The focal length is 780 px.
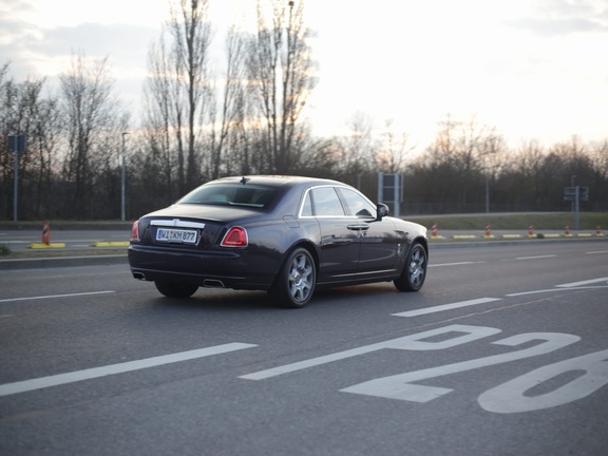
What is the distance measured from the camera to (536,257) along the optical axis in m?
22.7

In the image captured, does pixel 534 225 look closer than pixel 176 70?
No

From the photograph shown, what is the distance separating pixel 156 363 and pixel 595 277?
1179 centimetres

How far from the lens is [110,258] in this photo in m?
16.2

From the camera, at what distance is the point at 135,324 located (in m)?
7.61

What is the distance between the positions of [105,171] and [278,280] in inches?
1796

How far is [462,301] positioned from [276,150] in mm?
37422

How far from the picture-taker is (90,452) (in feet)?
12.0

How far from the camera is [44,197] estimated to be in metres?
48.8

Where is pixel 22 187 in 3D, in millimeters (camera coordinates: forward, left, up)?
(46977, 16886, 2440)

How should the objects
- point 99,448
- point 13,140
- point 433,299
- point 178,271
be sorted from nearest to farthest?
point 99,448, point 178,271, point 433,299, point 13,140

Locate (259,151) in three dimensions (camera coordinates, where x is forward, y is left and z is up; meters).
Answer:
(48.25, 2.76, 4.72)

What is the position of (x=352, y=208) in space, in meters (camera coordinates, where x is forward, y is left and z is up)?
(10.59, -0.65, 0.26)

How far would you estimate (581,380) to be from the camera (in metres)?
5.61

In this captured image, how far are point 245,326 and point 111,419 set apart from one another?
3520 mm

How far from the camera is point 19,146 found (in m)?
29.8

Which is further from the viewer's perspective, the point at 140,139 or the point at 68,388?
the point at 140,139

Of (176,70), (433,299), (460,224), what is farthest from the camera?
(460,224)

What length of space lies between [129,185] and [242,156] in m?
9.29

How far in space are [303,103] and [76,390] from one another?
4329 cm

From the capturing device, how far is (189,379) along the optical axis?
208 inches

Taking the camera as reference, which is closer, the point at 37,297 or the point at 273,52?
the point at 37,297

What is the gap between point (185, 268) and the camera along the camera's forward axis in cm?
870
